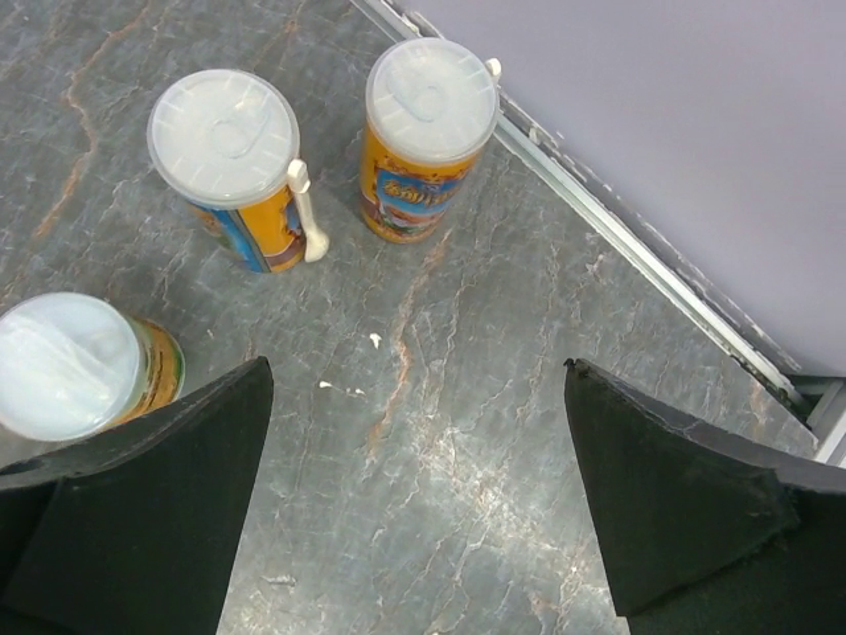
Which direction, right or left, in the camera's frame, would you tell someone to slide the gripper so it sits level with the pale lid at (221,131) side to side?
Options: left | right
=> left
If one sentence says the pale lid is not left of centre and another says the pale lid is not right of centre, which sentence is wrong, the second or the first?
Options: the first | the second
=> the first
